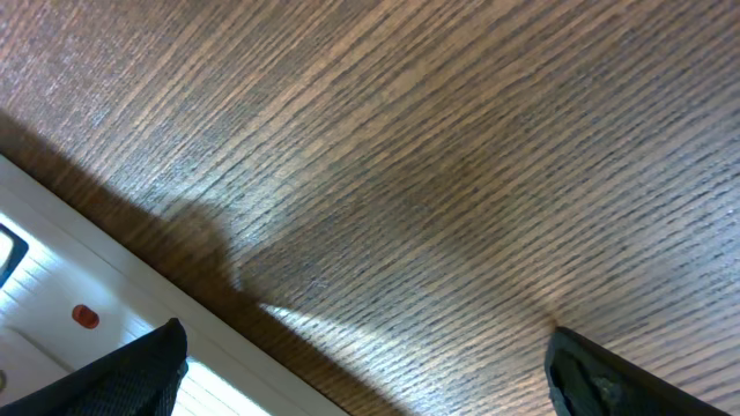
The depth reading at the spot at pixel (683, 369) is 9.1 cm.
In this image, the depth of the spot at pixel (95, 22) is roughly 9.8 cm.
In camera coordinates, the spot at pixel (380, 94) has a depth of 8.8 cm.
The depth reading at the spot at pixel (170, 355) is 8.8 cm.
